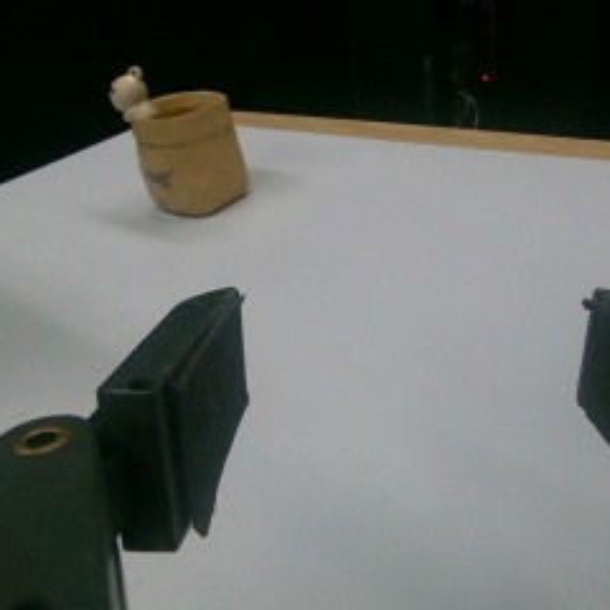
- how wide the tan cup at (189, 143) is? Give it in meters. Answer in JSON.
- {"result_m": 0.077}
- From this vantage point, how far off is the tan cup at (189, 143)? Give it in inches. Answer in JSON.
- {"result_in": 15.5}
